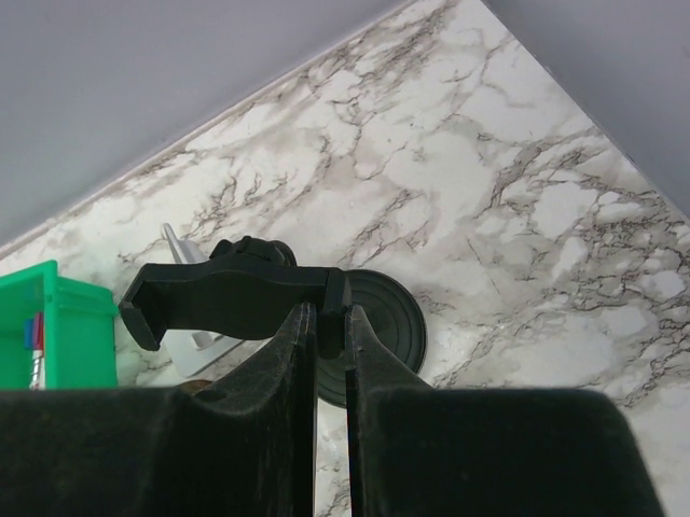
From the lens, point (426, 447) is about 3.1 cm away.
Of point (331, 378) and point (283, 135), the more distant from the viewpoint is point (283, 135).
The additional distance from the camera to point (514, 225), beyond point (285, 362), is 27.1 cm.
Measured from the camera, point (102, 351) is 39.4 cm away.
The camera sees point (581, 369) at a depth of 32.3 cm.
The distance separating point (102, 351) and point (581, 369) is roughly 41.7 cm.
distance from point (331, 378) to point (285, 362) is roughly 26.2 cm
